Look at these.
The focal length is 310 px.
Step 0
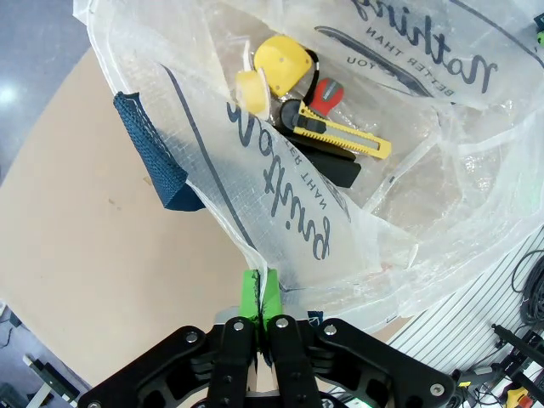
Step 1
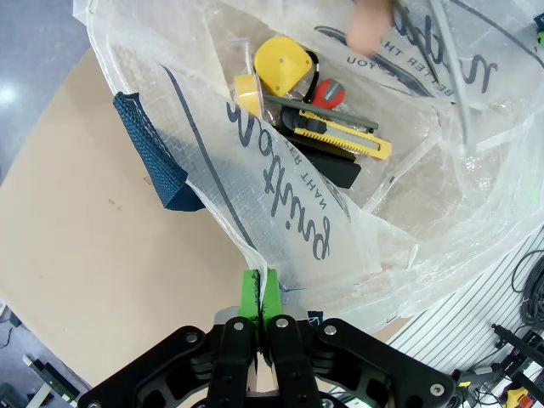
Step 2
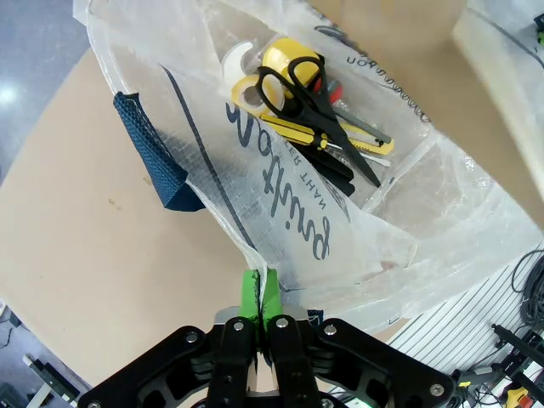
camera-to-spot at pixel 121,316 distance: 39.5 centimetres
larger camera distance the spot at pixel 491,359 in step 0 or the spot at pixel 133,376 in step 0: the spot at pixel 491,359 in step 0
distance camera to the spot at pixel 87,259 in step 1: 37.5 centimetres
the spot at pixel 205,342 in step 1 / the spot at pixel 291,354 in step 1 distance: 3.1 centimetres
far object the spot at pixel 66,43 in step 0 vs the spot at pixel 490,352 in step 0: the spot at pixel 66,43 in step 0
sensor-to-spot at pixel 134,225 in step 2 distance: 37.0 centimetres
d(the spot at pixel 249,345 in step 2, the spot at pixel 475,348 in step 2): 38.7 centimetres
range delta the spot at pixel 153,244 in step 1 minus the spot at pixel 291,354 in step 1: 28.7 centimetres
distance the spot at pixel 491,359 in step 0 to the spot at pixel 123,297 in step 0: 53.8 centimetres
